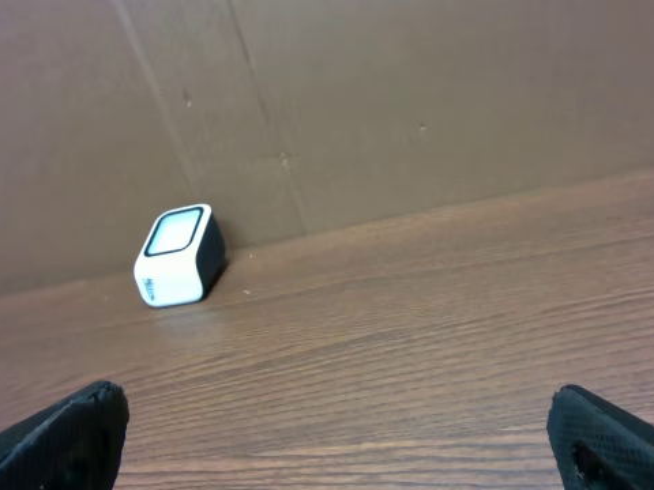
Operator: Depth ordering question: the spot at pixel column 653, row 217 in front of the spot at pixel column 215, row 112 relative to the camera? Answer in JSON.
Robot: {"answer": true}
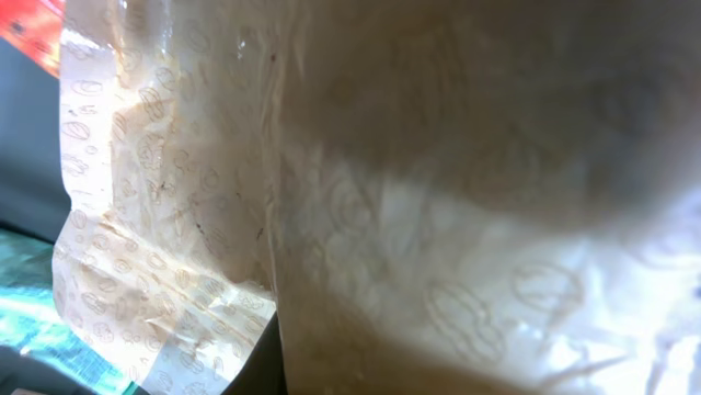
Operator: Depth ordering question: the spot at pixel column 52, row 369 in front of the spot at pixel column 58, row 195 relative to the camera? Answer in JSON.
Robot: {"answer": false}
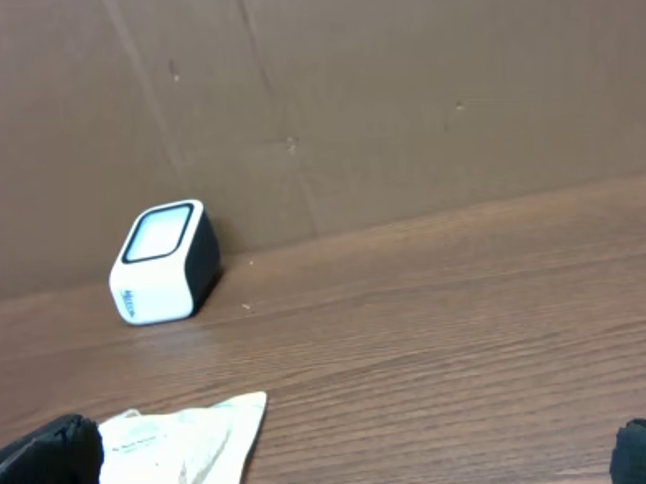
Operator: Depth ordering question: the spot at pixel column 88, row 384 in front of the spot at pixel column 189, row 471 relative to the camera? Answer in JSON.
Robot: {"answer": false}
